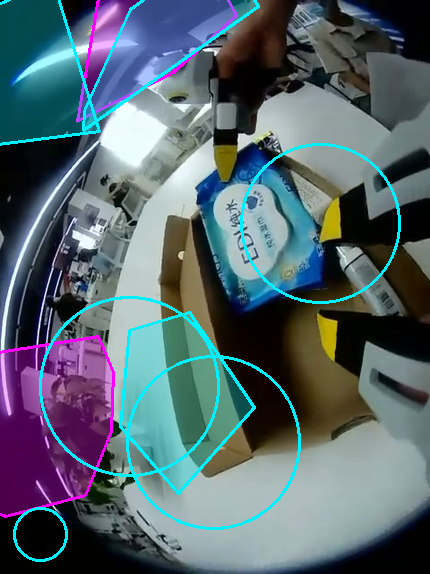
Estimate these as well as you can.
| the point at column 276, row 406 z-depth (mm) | 149 |
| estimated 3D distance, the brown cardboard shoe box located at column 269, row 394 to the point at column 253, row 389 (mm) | 25 |
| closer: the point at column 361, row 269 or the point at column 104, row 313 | point at column 361, row 269 |
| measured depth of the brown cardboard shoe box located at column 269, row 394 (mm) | 156 |
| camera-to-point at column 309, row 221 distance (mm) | 158 |
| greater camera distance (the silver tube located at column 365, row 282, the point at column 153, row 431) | point at column 153, row 431 |
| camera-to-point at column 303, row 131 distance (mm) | 299 |
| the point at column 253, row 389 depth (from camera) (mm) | 144 |
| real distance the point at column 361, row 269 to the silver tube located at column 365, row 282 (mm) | 13 |
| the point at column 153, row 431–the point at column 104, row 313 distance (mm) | 2441 |
